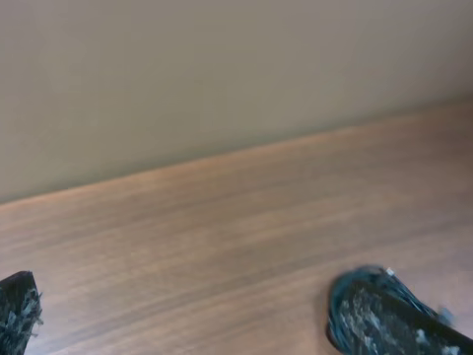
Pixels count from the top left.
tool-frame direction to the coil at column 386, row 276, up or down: Down.
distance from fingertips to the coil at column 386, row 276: 364 millimetres.
